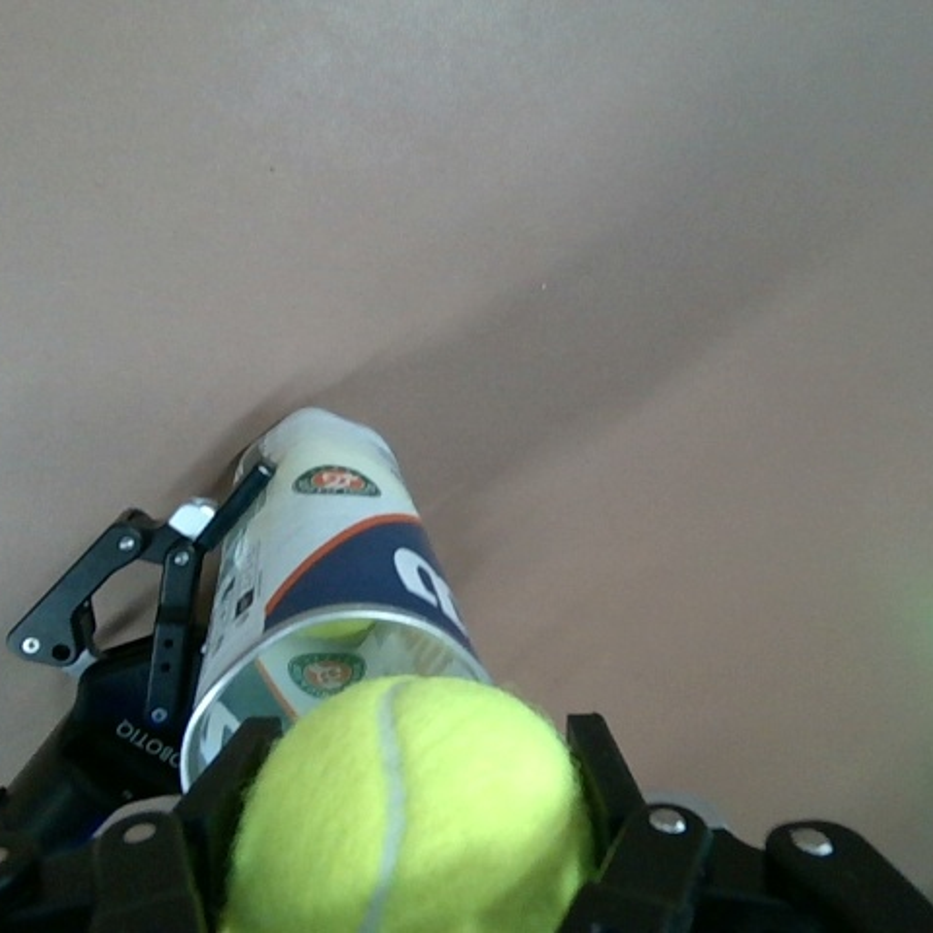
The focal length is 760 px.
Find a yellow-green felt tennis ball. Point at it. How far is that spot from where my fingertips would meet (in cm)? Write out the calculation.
Where the fingertips would meet: at (423, 743), depth: about 16.4 cm
Yellow-green felt tennis ball: at (401, 807), depth: about 10.3 cm
Ahead = object depth - fingertip depth = 10.3 - 16.4 = -6.1 cm
Right of the fingertips: about 0.1 cm
Down from the fingertips: about -1.3 cm
Straight-line distance = sqrt(ahead^2 + right^2 + down^2) = sqrt((-6.1)^2 + 0.1^2 + (-1.3)^2) = 6.2 cm
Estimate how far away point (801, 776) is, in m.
0.517
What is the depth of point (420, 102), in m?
0.327
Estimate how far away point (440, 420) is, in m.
0.373
